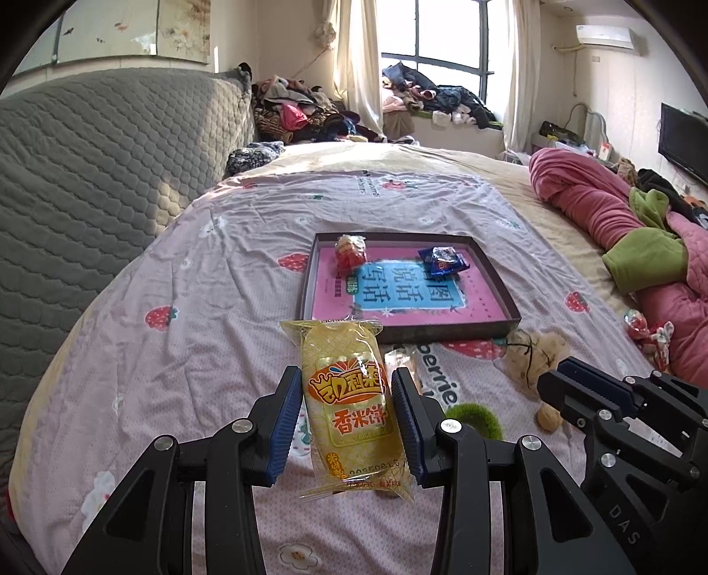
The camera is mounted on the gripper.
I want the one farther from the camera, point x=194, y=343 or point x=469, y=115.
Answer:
point x=469, y=115
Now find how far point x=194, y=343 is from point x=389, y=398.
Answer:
0.307 m
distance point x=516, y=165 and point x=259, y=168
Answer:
1.504 m
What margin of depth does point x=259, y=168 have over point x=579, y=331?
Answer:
0.726 m
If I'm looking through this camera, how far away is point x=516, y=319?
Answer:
0.326 m
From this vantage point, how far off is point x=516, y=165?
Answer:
1.331 m
